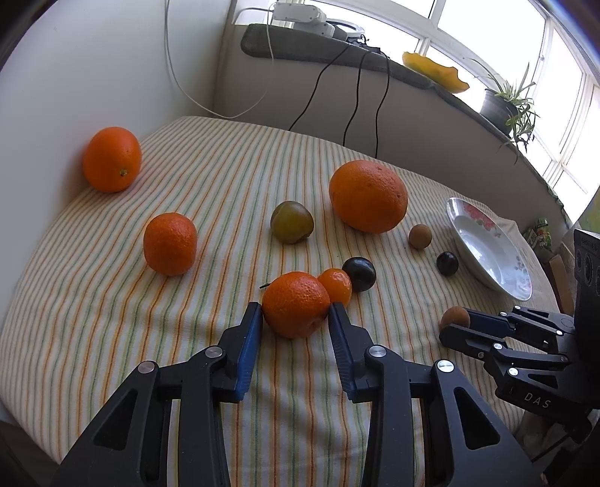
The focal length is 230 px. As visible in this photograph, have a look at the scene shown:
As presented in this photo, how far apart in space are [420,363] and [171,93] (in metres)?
0.445

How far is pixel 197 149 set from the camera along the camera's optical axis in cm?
23.9

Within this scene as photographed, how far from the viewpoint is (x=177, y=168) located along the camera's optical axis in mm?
208

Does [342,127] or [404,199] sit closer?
[404,199]

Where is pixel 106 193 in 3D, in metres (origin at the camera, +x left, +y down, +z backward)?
(0.182, -0.053, -0.161)

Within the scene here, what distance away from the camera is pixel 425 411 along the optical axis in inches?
2.20

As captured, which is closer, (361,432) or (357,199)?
(361,432)

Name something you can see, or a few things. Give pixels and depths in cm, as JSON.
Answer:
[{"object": "smaller mandarin", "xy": [337, 285], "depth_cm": 13.5}, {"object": "dark plum", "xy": [360, 273], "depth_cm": 14.7}, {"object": "orange", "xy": [112, 160], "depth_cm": 14.2}, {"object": "striped cloth", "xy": [112, 299], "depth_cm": 10.3}, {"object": "flowered plate", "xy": [487, 240], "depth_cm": 25.5}]

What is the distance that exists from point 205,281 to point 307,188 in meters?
0.145

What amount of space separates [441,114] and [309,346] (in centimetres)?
56.5

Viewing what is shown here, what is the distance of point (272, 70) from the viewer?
0.367 m

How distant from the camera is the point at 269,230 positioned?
18.0cm

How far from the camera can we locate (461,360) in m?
0.130

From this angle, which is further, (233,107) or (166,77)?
(233,107)

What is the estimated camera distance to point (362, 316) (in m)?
0.143

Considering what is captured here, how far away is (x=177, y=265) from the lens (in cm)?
11.8

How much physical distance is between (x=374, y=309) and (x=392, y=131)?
46.3 centimetres

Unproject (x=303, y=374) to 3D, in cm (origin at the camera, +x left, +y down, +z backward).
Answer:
(-0.4, 6.6, -10.8)
